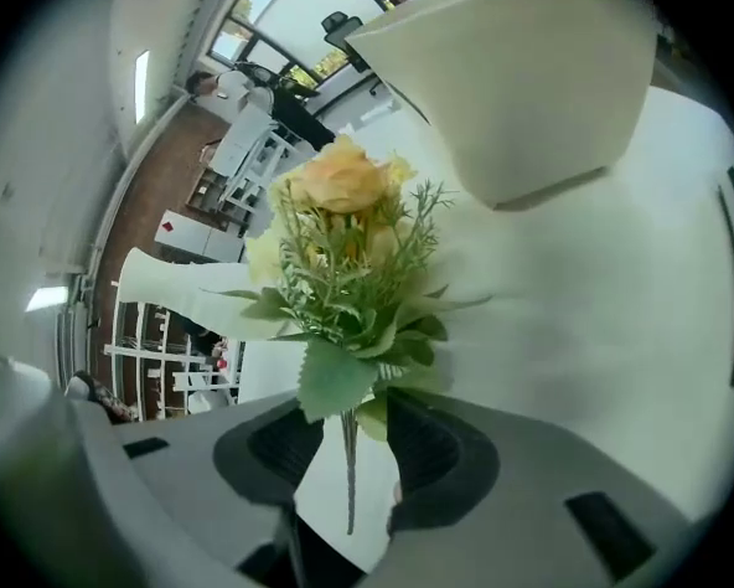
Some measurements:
Looking at this photo, what's the depth of the spot at column 195, row 238 (meters)?
2.25
Camera-to-spot at column 201, row 213 range (meters)?
2.62
Guess how far the spot at column 256, row 200 is from the lens. Report lengths in meters.
3.24
Quick one: depth of the spot at column 191, row 204 (meters)?
2.40
Report the depth difference of the spot at column 186, row 238 with respect to the spot at column 207, row 158. Report lengths in meters.
1.12
How far is the spot at column 256, row 200 located from the spot at column 201, row 213 (meters)?
1.11
Calculate the distance from the spot at column 205, row 204 to the spot at column 195, row 238. Report lengths in meters.
0.90
From the spot at column 207, row 158, how far is the spot at column 191, row 204 (meters)?
2.38
